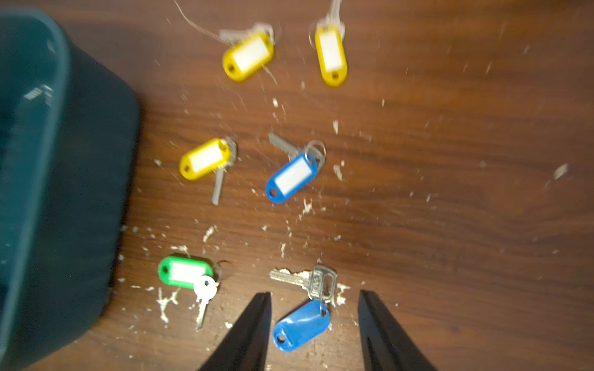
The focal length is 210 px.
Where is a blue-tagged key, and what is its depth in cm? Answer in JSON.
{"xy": [306, 322], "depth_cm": 15.6}
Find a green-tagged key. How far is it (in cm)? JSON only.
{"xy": [180, 271], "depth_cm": 17.2}
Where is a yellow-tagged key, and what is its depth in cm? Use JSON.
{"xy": [244, 58], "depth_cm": 18.8}
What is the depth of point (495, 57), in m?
0.17
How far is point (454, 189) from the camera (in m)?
0.16
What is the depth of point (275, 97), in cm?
18.7
